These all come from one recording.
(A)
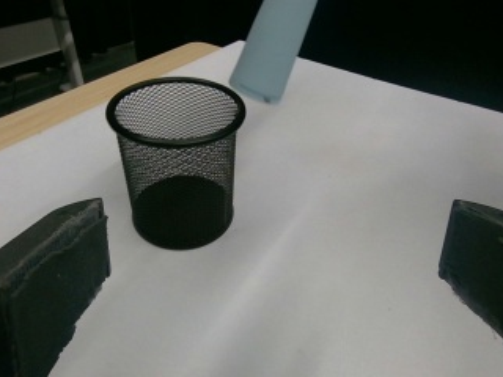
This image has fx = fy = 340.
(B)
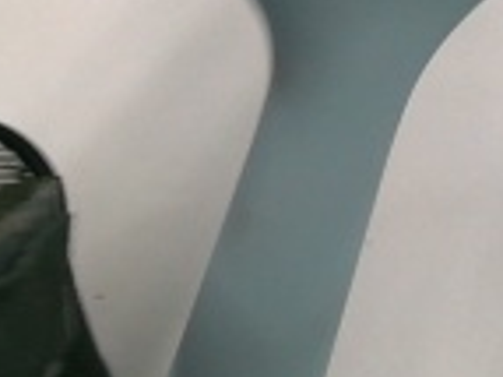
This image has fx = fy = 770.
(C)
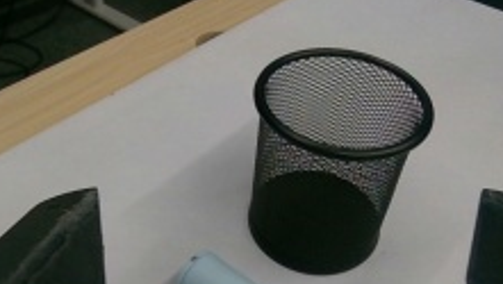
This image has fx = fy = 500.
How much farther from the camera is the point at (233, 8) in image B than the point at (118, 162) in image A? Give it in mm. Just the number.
68
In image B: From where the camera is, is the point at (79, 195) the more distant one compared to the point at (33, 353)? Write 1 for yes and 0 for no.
1
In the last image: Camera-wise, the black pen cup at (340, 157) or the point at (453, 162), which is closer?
black pen cup at (340, 157)
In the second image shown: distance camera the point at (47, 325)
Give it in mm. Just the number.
87
